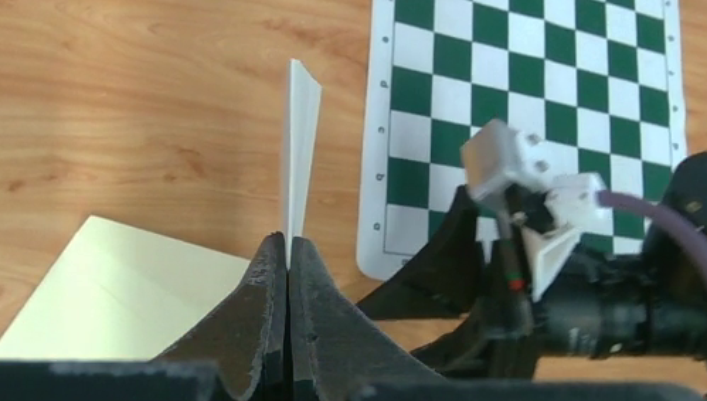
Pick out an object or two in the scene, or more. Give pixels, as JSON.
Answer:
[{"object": "letter", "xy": [302, 152]}]

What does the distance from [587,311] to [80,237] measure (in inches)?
11.74

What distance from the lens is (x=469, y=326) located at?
0.317 meters

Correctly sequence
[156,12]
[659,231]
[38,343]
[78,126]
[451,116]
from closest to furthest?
[659,231] < [38,343] < [78,126] < [156,12] < [451,116]

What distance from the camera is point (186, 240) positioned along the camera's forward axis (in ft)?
1.328

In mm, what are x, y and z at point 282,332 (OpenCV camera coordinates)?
(-11, 20, 92)

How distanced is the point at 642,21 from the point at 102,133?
51.4 centimetres

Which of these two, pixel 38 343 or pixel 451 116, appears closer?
pixel 38 343

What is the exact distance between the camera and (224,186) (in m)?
0.420

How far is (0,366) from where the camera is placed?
1.30 inches

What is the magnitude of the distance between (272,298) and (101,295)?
0.314 metres

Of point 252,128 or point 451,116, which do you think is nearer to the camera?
point 252,128

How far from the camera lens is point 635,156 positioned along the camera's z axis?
58.4cm

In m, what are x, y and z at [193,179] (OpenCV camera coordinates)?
(-0.110, -0.014, 0.412)

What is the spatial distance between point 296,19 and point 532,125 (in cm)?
22.2

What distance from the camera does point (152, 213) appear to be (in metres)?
0.397

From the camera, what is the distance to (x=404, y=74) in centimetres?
49.3

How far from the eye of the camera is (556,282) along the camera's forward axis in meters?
0.328
